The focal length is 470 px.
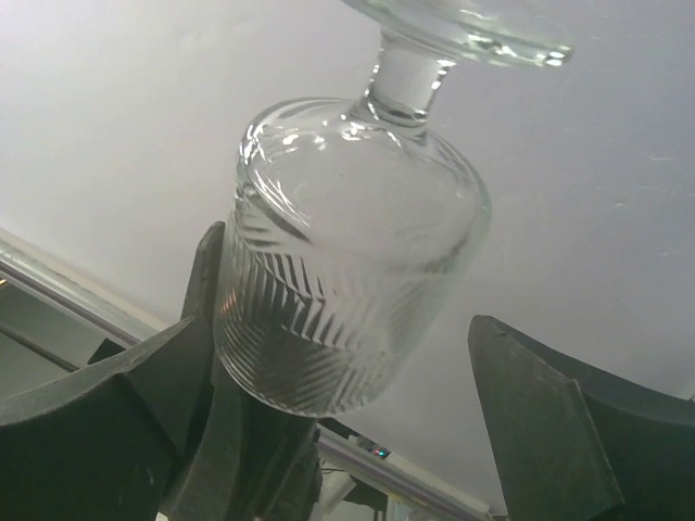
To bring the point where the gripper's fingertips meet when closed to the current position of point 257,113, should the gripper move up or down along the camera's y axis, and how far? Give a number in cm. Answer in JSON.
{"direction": "up", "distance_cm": 19.1}

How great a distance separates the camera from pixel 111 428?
8.8cm

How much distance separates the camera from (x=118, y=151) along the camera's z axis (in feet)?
1.941

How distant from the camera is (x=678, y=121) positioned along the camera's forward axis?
482 millimetres

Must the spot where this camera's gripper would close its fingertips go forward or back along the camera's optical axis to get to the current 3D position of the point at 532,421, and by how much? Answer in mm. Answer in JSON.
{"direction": "back", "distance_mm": 50}

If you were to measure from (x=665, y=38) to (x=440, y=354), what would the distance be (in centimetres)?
42.7

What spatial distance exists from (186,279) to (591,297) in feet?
1.727

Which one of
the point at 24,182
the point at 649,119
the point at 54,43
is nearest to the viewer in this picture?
the point at 649,119

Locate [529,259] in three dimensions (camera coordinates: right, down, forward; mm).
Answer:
(218, -1, 564)

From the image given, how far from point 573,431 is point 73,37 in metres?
0.655

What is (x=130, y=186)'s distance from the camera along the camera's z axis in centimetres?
60.7

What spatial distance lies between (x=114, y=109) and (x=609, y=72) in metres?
0.557

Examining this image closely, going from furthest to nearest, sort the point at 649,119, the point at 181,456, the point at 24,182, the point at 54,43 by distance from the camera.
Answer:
the point at 24,182, the point at 54,43, the point at 649,119, the point at 181,456

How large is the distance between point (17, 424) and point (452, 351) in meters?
0.602

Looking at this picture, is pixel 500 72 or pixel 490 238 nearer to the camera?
pixel 500 72

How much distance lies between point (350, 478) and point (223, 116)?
1.791 feet

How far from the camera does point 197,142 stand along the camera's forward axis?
57.4 cm

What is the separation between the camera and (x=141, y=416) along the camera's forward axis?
0.100 metres

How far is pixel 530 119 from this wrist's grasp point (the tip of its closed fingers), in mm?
441

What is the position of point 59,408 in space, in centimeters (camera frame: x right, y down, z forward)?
(-4.7, 2.4, 7.5)

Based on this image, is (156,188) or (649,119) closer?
(649,119)

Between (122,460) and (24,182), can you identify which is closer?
(122,460)

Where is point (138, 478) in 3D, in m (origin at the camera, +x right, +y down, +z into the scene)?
(-0.044, 0.046, 0.099)

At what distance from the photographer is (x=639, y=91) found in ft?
1.562

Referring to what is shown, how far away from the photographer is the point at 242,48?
0.524 metres

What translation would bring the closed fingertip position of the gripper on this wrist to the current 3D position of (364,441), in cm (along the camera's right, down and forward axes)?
(3.5, 25.6, 56.5)

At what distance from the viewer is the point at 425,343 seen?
2.068 feet
